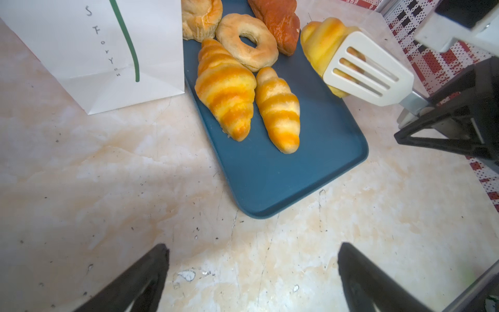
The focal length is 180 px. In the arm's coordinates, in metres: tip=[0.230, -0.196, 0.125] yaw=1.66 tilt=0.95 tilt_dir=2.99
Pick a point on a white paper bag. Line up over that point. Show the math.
White paper bag: pixel (73, 33)
Going straight down, the gripper lands at: (217, 249)
Offset right in the picture ≈ -0.131 m
Offset up in the picture ≈ 0.134 m
Picture right, in the arm's axes = (cos(yaw), sin(yaw)) = (cos(1.66), sin(1.66)) = (-0.089, 0.996)
Picture up, in the arm's axes = (-sin(yaw), cos(yaw)) = (-0.996, -0.089)
Move = offset right · picture right + offset up · picture up = -0.131 · (-0.089, 0.996) + 0.134 · (-0.996, -0.089) = (-0.122, -0.142) m
New position = tip + move = (0.230, -0.196) + (-0.122, -0.142) = (0.108, -0.338) m
Distance to move = √((-0.122)² + (-0.142)²) = 0.187 m
Lined up to begin with (within 0.02 m)? 0.187 ≥ 0.02, so no
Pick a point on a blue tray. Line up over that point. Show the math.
Blue tray: pixel (269, 178)
Going straight down, the gripper lands at: (217, 249)
Offset right in the picture ≈ 0.064 m
Offset up in the picture ≈ 0.082 m
Picture right, in the arm's axes = (cos(yaw), sin(yaw)) = (cos(1.66), sin(1.66)) = (-0.089, 0.996)
Picture up, in the arm's axes = (-sin(yaw), cos(yaw)) = (-0.996, -0.089)
Move = offset right · picture right + offset up · picture up = 0.064 · (-0.089, 0.996) + 0.082 · (-0.996, -0.089) = (-0.087, 0.056) m
New position = tip + move = (0.230, -0.196) + (-0.087, 0.056) = (0.143, -0.140) m
Distance to move = √((-0.087)² + 0.056²) = 0.103 m
Lined up to begin with (within 0.02 m)? 0.103 ≥ 0.02, so no
